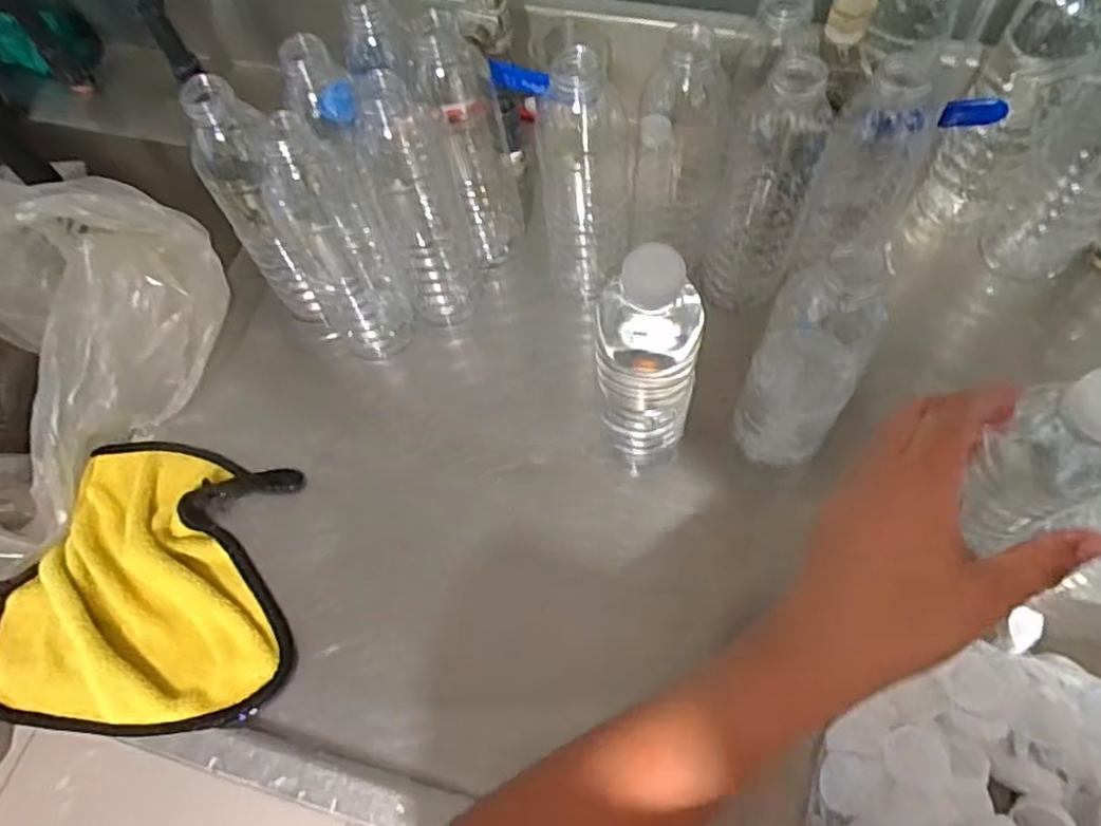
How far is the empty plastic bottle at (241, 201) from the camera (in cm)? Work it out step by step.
Edge pixels: (222, 79), (295, 316)
Actual size ≈ 17.8 cm
Size in pixels = √((295 − 222)² + (316 − 79)²) = 248 px
Focal length ≈ 740 px
Distance = focal length × actual size / size in pixels = 740 × 17.8 / 248 = 53.1 cm
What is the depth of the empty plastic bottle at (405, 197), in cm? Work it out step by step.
Edge pixels: (376, 69), (460, 322)
Actual size ≈ 19.1 cm
Size in pixels = √((460 − 376)² + (322 − 69)²) = 267 px
Distance = focal length × actual size / size in pixels = 740 × 19.1 / 267 = 52.9 cm
